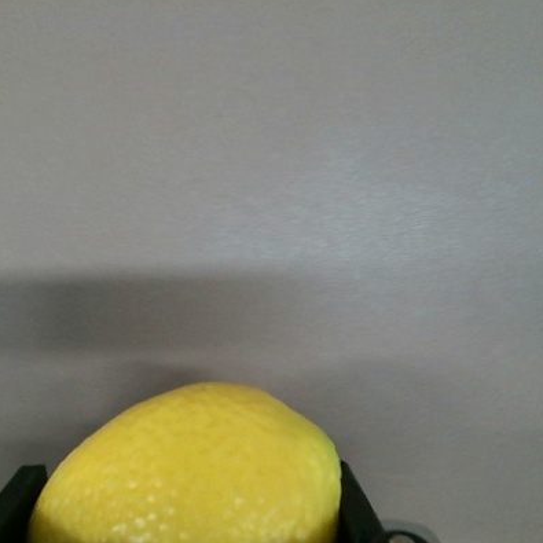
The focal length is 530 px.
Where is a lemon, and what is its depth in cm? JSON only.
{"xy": [197, 503], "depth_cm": 11.5}
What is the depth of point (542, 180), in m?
0.19
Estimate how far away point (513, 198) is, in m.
0.19
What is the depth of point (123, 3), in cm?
19.3
